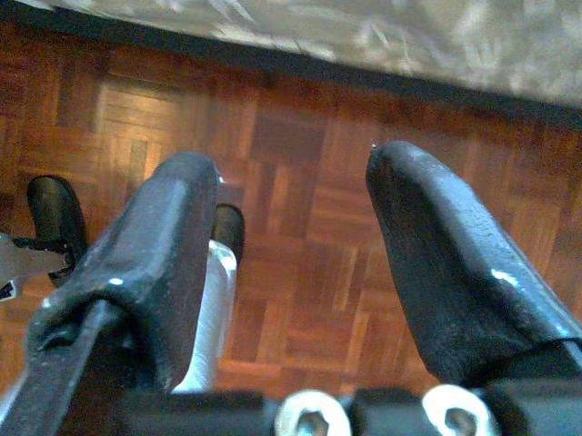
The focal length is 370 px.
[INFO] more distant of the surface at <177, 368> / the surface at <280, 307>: The surface at <280, 307>.
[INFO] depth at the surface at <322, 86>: 0.64 m.
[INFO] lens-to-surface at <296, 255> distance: 0.69 m.
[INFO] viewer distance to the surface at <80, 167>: 0.63 m.
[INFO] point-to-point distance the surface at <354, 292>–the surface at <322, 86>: 0.39 m.
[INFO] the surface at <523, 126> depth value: 0.69 m.
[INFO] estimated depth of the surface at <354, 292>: 0.71 m.
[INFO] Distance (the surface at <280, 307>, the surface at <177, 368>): 0.65 m.
